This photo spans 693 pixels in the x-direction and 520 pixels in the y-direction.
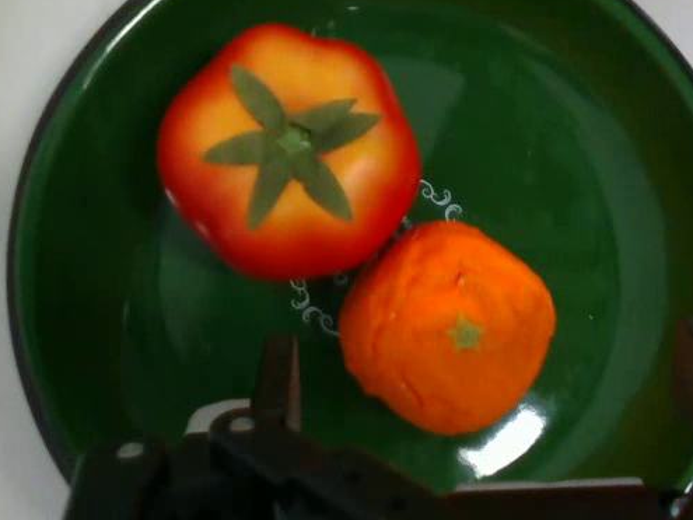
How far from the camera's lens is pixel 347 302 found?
25.0cm

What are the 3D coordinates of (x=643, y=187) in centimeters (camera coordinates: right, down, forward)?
(9.7, -2.4, 27.9)

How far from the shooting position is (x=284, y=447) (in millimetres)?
124

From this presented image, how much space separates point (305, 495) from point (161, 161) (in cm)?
14.2

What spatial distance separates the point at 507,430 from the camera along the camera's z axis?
26.9 centimetres

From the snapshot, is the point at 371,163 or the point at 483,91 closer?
the point at 371,163

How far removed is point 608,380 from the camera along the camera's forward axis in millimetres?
273

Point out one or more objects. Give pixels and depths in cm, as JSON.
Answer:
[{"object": "green plate", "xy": [625, 170], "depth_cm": 28.1}, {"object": "tomato", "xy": [289, 149], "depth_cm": 22.7}]

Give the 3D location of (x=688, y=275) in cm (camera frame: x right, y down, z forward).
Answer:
(10.9, 0.5, 27.3)

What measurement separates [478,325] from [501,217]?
2.37 inches

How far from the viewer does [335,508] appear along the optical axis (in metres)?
0.11

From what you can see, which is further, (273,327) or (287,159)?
(273,327)

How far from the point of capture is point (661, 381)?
0.27 m

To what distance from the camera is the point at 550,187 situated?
28.1 centimetres

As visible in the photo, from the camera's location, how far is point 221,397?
26.3cm

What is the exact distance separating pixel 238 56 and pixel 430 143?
7.5 cm
